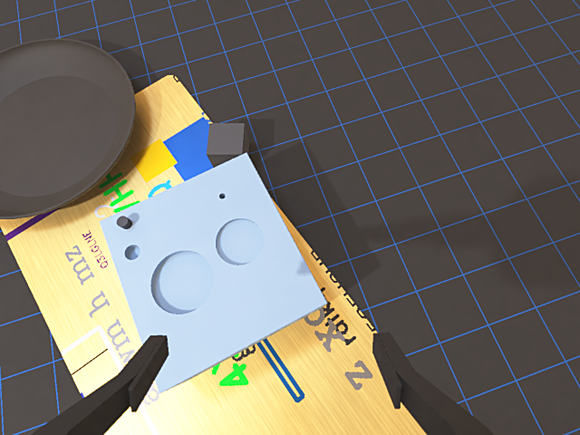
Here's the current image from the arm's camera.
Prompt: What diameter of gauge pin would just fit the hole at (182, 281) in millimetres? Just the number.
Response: 48

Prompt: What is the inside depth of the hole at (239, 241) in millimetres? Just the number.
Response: 4

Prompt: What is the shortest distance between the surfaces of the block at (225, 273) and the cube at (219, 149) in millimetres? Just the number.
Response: 17

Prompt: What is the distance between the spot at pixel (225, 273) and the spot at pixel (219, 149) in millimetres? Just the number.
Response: 128

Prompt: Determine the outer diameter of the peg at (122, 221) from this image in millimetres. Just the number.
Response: 9

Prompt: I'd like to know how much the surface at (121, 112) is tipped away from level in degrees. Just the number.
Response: 25

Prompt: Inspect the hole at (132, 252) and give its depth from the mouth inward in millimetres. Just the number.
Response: 7

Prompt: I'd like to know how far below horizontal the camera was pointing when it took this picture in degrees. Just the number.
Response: 72

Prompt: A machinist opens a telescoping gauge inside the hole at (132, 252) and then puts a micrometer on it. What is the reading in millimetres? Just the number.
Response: 12

